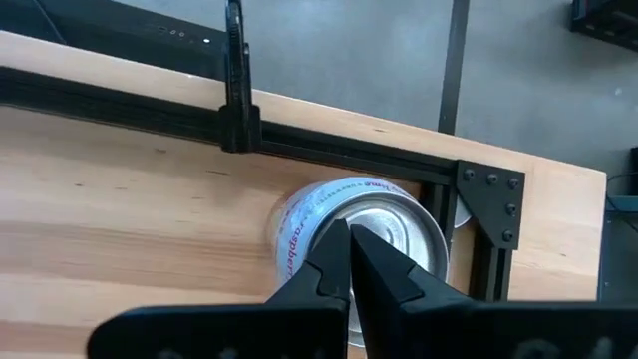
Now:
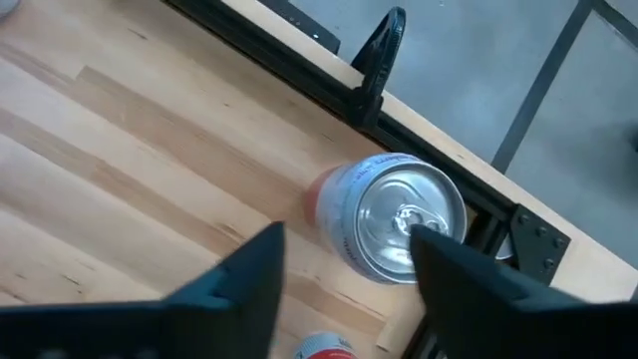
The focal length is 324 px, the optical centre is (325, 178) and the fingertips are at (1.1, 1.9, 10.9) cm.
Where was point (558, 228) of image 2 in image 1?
[508, 167]
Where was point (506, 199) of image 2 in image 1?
[443, 160]
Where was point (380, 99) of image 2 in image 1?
[253, 109]
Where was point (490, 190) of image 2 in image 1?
[422, 158]
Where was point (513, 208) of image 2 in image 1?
[454, 167]
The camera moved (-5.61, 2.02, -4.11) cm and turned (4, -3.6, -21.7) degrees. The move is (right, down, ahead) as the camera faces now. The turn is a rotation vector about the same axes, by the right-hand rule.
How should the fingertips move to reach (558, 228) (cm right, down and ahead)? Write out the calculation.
Match in image 1: (508, 167)
Lens distortion: small
Corrected for the turn = (508, 167) rotated by (-4, 3.6, 21.7) degrees = (523, 265)
Shift in y = 265 - 228 = 37 px
Pixels from centre = 265 - 178 = 87 px
Depth = (focal length · move down - pixels from centre · move ahead) / shift = (324 · 2.02 - 87 · (-4.11)) / 37 = (654.48 - (-357.57)) / 37 = 1012.05 / 37 = 27.4 cm
Right of the camera ≈ 20.0 cm
Down from the camera ≈ 4.3 cm
Offset = (right, down, depth) - fingertips = (20.0, 4.3, 27.4) - (1.1, 1.9, 10.9) = (18.9, 2.4, 16.5) cm
Between the fingers? no
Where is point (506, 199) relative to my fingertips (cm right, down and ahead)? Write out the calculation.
Match in image 1: (443, 160)
Lens distortion: small
Corrected for the turn = (443, 160) rotated by (-4, 3.6, 21.7) degrees = (461, 232)
Shift in x = 461 - 506 = -45 px
Pixels from centre = 461 - 325 = 136 px
Depth = (focal length · move right - pixels from centre · move ahead) / shift = (324 · (-5.61) - 136 · (-4.11)) / (-45) = (-1817.64 - (-558.96)) / (-45) = -1258.68 / (-45) = 28.0 cm
Right of the camera ≈ 15.8 cm
Down from the camera ≈ 1.8 cm
Offset = (right, down, depth) - fingertips = (15.8, 1.8, 28.0) - (1.1, 1.9, 10.9) = (14.7, -0.1, 17.1) cm
Between the fingers? no
